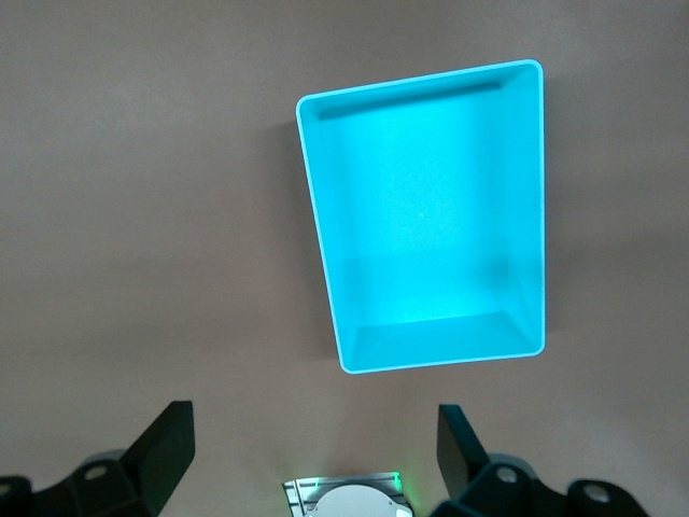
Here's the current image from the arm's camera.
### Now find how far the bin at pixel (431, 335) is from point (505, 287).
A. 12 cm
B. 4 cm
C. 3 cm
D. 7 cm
A.

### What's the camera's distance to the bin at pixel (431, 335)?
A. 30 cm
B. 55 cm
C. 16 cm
B.

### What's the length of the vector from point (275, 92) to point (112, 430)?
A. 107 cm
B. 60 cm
B.

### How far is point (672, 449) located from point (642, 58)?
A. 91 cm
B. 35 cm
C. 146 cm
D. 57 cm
D.

